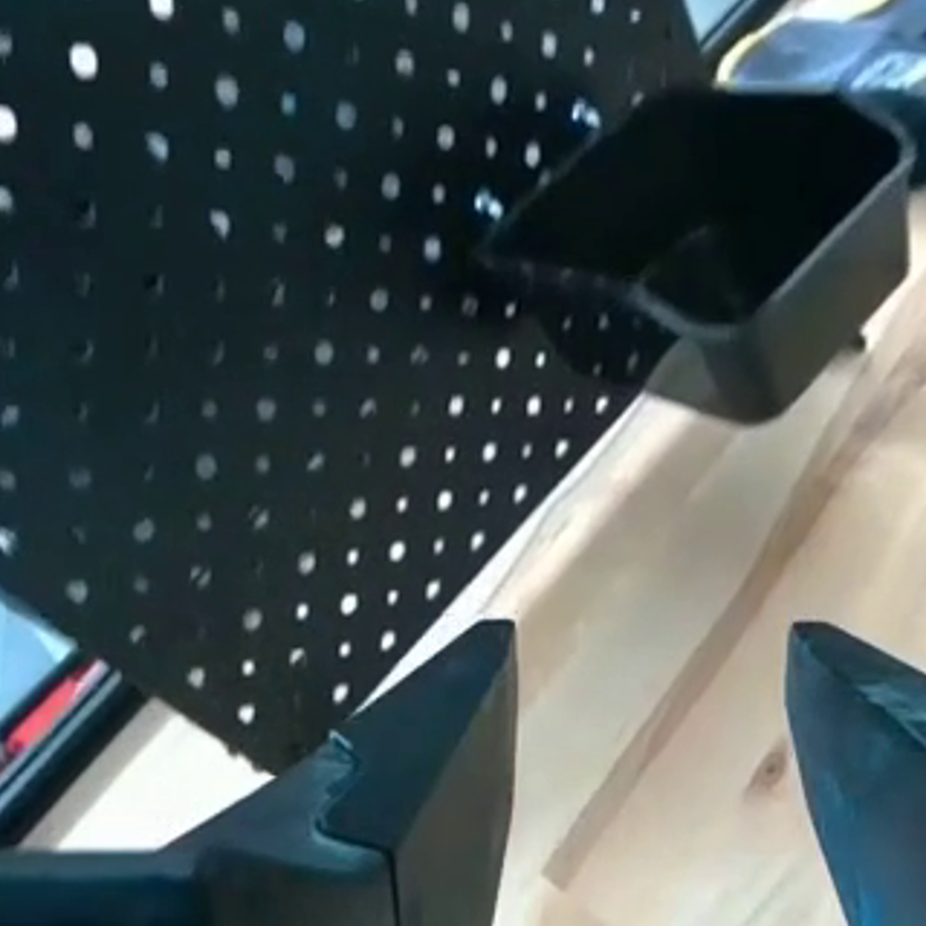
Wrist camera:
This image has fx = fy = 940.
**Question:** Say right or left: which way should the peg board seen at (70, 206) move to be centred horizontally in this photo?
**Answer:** Right.

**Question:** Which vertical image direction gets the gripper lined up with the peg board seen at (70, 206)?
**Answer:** Up.

